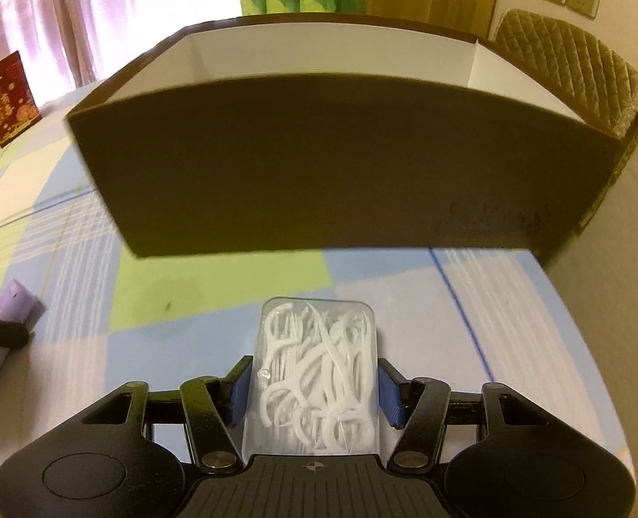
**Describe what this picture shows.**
A black two-fingered gripper holds a clear container of white plastic pieces over a table with a checked cloth, with an open brown box in front of it.

**Camera-to-spot at pixel (x=107, y=126) range? In millimetres, please. Digits only.**
133

**So how far is the spot at pixel (x=578, y=240) from the brown cardboard box at pixel (x=324, y=158)? In millimetres, please. Digits only.**
722

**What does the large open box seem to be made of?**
It seems to be made of cardboard.

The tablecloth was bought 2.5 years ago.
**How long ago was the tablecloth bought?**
2.5 years ago

**What depth would a depth sensor at the camera report for the spot at pixel (x=578, y=240)? In millimetres, please. Digits only.**
576

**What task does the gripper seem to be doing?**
Gripping a small clear container

**How much distance separates the camera from the brown cardboard box at pixel (x=324, y=158)? In millimetres, please. Digits only.**
164

